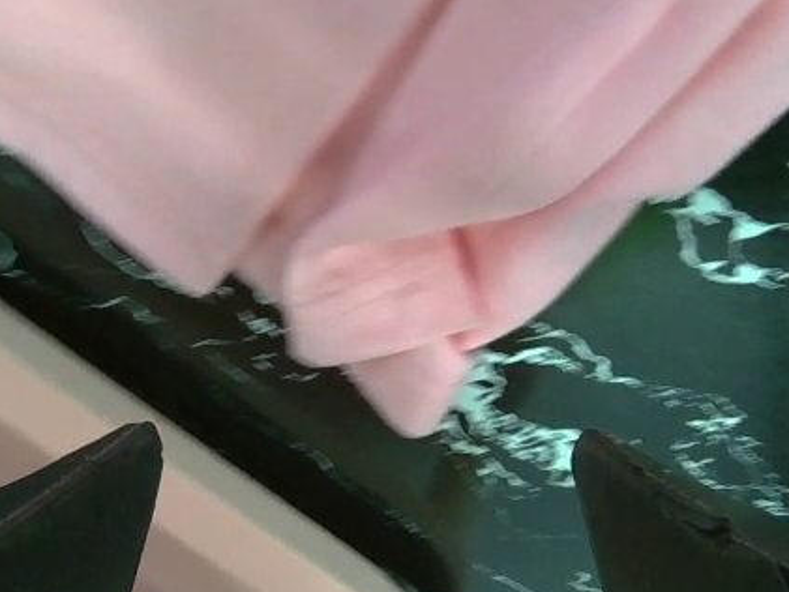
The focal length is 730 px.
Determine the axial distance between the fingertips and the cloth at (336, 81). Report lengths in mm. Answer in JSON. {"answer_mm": 77}
